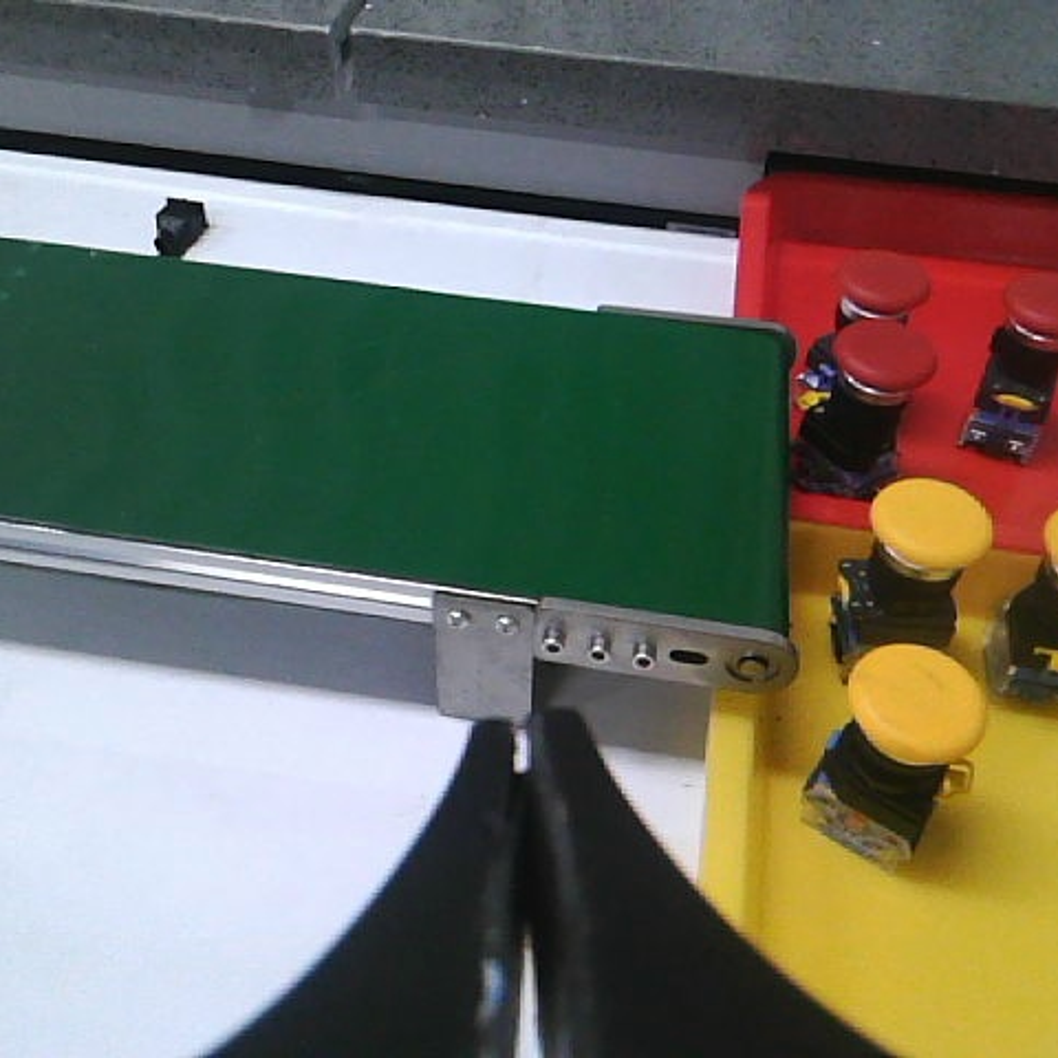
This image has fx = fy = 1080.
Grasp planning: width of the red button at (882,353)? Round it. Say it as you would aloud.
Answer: Four centimetres
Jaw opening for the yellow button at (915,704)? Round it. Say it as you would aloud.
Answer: Four centimetres
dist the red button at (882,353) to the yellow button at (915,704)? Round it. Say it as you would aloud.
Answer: Fifteen centimetres
